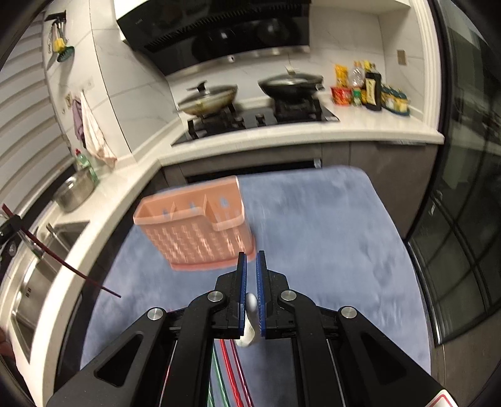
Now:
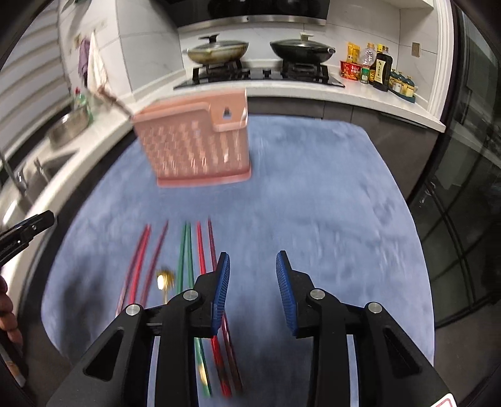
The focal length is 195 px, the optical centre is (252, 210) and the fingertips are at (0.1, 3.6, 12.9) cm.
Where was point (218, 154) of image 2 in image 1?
[222, 246]
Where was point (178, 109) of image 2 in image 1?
[176, 215]
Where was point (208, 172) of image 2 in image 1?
[215, 258]
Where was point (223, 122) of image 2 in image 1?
[221, 219]
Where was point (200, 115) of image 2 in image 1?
[198, 219]
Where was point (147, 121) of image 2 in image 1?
[150, 224]
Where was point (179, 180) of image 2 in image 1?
[191, 265]
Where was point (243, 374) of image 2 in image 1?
out of view
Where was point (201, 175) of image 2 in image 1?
[209, 261]
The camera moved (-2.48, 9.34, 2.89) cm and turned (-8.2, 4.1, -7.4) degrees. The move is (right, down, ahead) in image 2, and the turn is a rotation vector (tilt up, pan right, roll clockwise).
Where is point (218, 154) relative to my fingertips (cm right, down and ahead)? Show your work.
Match in image 1: (222, 246)
Lens distortion: small
Corrected for the turn = (222, 246) rotated by (8.2, -4.1, 7.4) degrees = (205, 213)
Parallax in y = 213 − 154 = 59 px
Pixels from centre = 213 − 210 = 3 px
Depth = (focal length × move down − pixels from centre × move ahead) ÷ parallax = (195 × 9.34 − 3 × 2.89) ÷ 59 = (1821.3 − 8.67) ÷ 59 = 1812.63 ÷ 59 = 30.7 cm
Right of the camera ≈ -5.5 cm
Down from the camera ≈ -9.2 cm
From the fingertips = (right, down, depth) − fingertips = (-5.5, -9.2, 30.7) − (0.1, 3.6, 12.9) = (-5.6, -12.8, 17.8) cm
Would closing now pinch that exact spot? no
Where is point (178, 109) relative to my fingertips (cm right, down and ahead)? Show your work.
Match in image 1: (176, 215)
Lens distortion: too large to triangulate
Depth by eye ≈ 22.9 cm
Right of the camera ≈ -10.2 cm
Down from the camera ≈ -14.0 cm
From the fingertips = (right, down, depth) − fingertips = (-10.2, -14.0, 22.9) − (0.1, 3.6, 12.9) = (-10.3, -17.6, 10.0) cm
Would closing now pinch that exact spot? no
